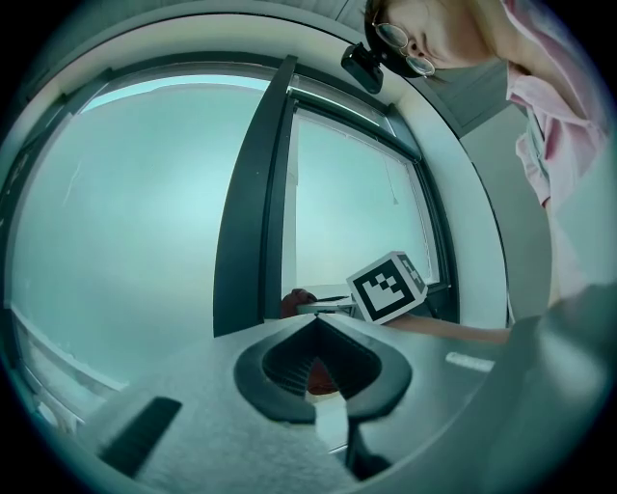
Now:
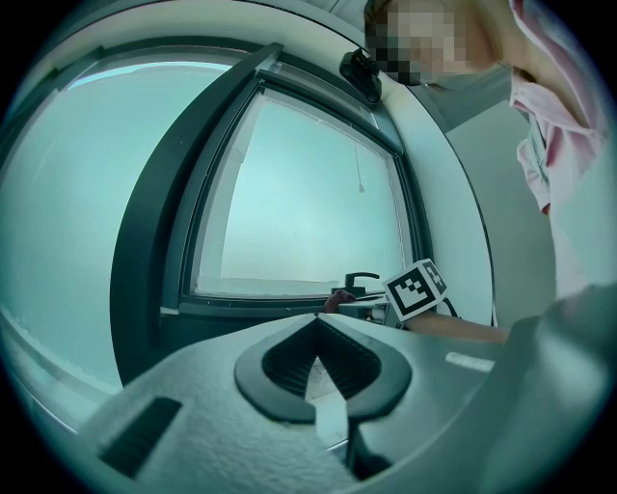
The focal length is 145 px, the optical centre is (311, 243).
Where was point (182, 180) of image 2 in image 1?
[269, 211]
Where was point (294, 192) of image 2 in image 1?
[342, 209]
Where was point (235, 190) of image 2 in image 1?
[297, 211]
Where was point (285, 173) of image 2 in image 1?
[333, 192]
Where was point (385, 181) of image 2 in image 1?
[408, 188]
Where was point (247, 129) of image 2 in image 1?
[292, 151]
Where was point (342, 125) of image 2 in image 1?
[369, 139]
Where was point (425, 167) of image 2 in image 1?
[442, 171]
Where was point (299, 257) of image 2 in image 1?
[353, 265]
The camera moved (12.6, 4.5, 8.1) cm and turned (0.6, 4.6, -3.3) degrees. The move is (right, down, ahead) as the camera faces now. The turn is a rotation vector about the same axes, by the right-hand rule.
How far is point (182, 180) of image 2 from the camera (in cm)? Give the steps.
In image 1: (269, 211)
Lens distortion: too large to triangulate
Depth by eye ~ 19.9 cm
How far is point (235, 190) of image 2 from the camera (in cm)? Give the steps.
In image 1: (297, 211)
Lens distortion: too large to triangulate
Depth by eye ~ 34.2 cm
